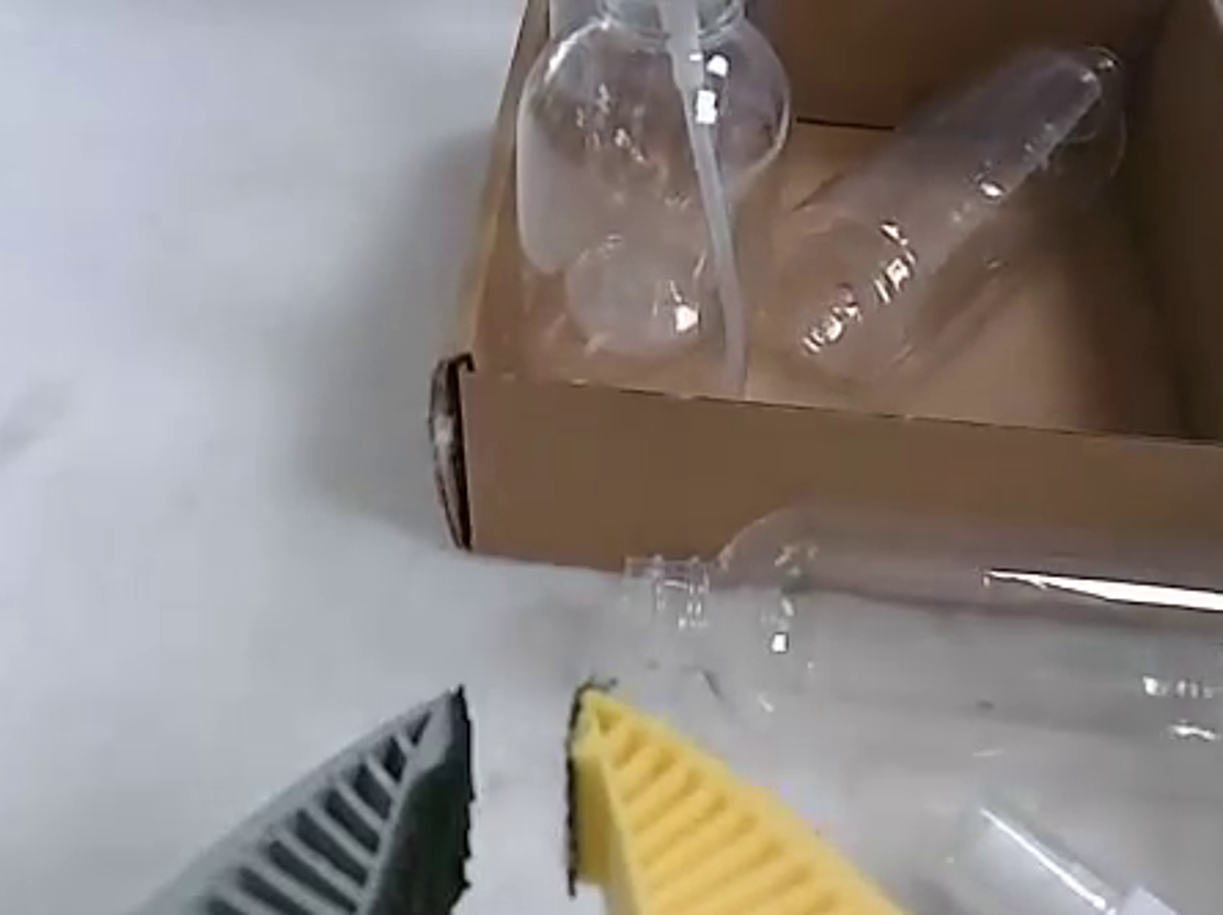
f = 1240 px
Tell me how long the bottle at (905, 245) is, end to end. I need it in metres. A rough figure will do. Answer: 0.12 metres.
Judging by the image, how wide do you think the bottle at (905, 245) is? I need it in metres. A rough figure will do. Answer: 0.05 metres.
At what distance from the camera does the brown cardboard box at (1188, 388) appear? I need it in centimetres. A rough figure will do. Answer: 29 centimetres.
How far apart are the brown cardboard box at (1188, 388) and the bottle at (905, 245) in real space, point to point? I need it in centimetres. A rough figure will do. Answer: 7 centimetres.
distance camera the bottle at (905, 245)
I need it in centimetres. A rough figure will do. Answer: 32 centimetres.
